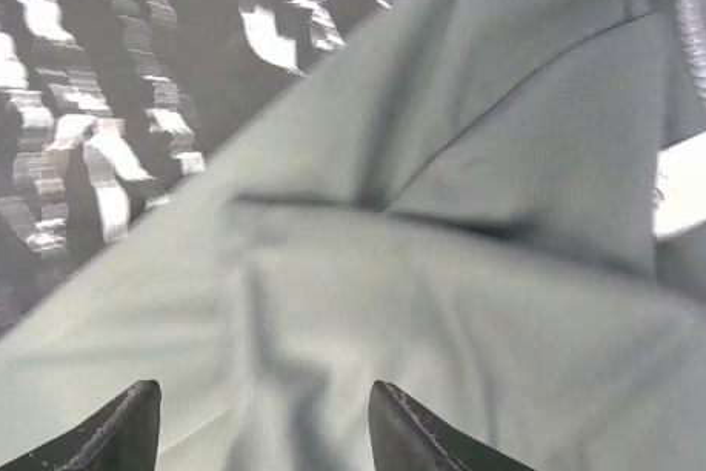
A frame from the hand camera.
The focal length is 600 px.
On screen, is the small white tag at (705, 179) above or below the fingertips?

above

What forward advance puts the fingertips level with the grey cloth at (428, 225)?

about 0.090 metres

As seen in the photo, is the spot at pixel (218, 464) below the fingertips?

yes

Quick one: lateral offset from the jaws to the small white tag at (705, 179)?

0.138 metres right

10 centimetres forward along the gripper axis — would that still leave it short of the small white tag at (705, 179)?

no

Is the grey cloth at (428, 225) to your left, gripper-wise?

no

